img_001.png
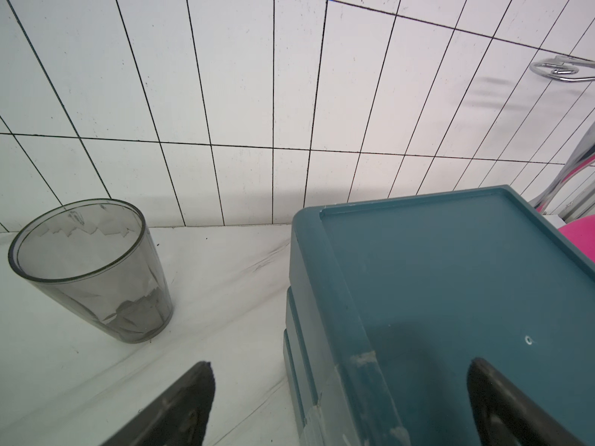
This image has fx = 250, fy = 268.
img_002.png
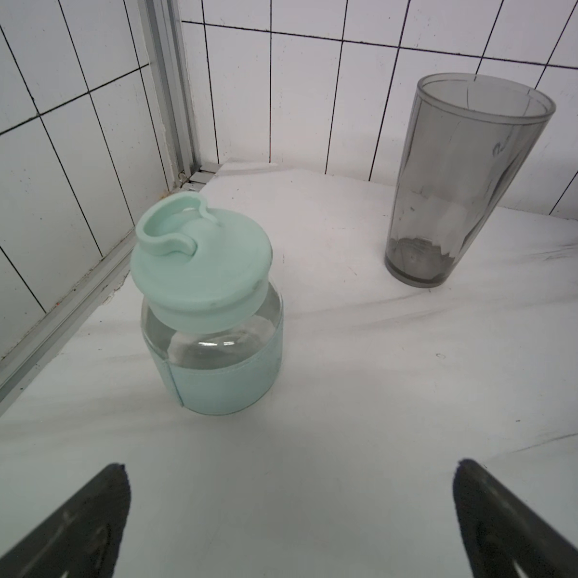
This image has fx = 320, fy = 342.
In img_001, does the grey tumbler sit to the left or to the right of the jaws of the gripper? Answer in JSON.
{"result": "left"}
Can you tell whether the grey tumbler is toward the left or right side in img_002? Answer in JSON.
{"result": "right"}
